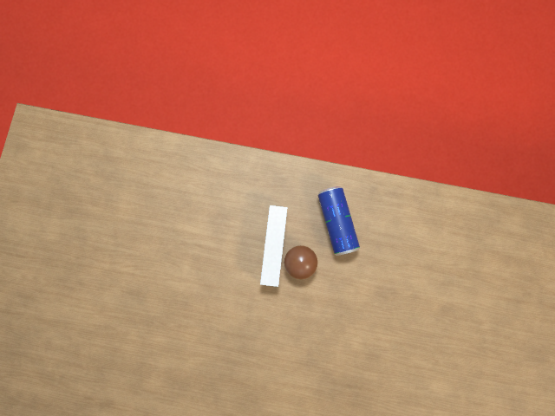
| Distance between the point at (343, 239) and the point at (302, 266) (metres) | 0.098 m |
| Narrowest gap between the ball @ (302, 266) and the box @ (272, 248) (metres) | 0.006 m |
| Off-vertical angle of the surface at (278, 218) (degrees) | 90° |
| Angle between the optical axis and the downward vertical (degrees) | 8° |
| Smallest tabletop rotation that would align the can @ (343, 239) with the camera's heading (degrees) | 14° |
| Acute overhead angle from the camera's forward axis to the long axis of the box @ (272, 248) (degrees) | 7° |
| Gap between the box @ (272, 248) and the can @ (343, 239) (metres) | 0.068 m |
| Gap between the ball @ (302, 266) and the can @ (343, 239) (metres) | 0.037 m |
